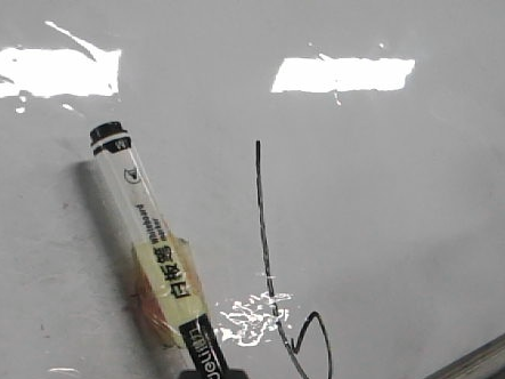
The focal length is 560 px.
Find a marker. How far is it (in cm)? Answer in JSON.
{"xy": [167, 268], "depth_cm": 20.1}
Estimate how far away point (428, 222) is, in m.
0.34
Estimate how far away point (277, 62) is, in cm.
28.4
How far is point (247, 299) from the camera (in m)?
0.24
